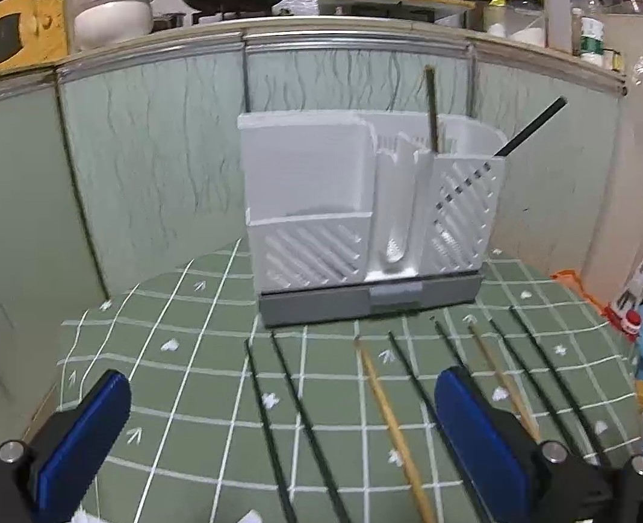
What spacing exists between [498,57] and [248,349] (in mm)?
710

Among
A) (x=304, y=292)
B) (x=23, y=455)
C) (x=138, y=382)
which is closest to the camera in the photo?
(x=23, y=455)

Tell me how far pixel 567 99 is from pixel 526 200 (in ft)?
0.856

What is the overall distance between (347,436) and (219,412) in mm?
99

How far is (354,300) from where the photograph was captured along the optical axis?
1.128 ft

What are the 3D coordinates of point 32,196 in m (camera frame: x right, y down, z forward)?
(-0.604, -0.145, 0.602)

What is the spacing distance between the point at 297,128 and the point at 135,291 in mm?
254

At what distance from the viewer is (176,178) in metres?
0.752

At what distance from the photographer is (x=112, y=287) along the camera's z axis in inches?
35.70

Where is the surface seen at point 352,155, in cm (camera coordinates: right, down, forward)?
(2.7, -8.7, 29.7)

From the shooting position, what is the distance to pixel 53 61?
589 millimetres

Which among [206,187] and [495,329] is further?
[206,187]

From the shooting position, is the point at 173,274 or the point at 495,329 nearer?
the point at 495,329

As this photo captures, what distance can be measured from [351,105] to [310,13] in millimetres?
654

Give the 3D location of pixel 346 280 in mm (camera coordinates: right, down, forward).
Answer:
(23, 17, 341)

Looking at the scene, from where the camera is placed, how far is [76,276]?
2.554 ft

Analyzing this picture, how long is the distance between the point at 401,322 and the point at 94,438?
0.317 m

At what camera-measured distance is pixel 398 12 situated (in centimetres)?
83.4

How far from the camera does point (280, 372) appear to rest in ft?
0.983

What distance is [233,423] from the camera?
0.825ft

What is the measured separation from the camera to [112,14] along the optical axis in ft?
1.827

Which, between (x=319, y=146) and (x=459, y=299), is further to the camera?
(x=459, y=299)

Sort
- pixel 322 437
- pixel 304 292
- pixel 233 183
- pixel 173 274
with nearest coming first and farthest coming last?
pixel 322 437 < pixel 304 292 < pixel 173 274 < pixel 233 183
